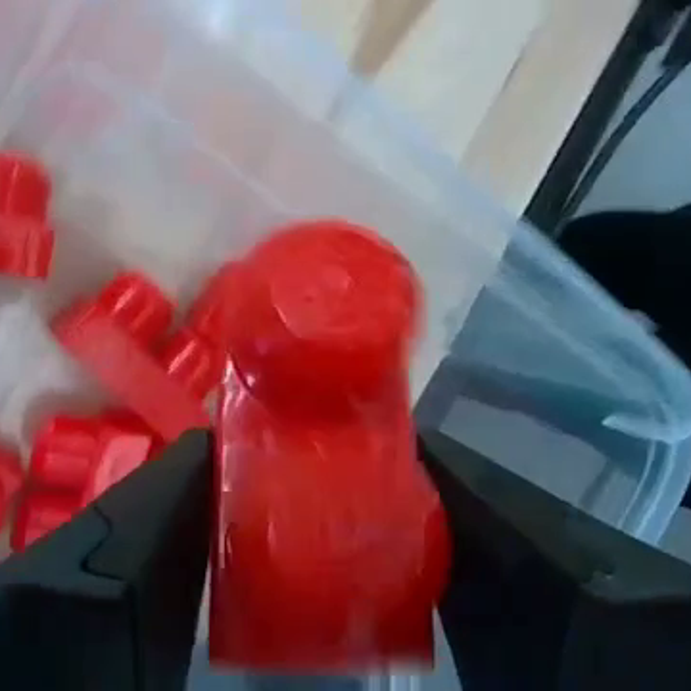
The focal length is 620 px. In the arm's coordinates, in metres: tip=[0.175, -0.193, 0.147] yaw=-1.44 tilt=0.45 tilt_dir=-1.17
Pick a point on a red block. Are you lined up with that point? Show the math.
Red block: pixel (323, 452)
Where the gripper would land: (131, 326)
Offset right in the picture ~ -0.012 m (as if seen from straight overhead; perspective puts the point's pixel right of the landing spot)
Offset up in the picture ~ 0.011 m (as if seen from straight overhead; perspective puts the point's pixel below the landing spot)
Picture right, in the arm's axes = (cos(yaw), sin(yaw)) = (cos(-1.44), sin(-1.44)) = (0.130, -0.991)
Picture up, in the arm's axes = (-sin(yaw), cos(yaw)) = (0.991, 0.130)
Move = offset right * picture right + offset up * picture up = -0.012 * (0.130, -0.991) + 0.011 * (0.991, 0.130) = (0.009, 0.013) m
Goal = tip + move = (0.175, -0.193) + (0.009, 0.013) = (0.184, -0.180) m
Distance to move = sqrt(0.009**2 + 0.013**2) = 0.016 m
Lined up (within 0.02 m)? 0.016 < 0.02, so yes
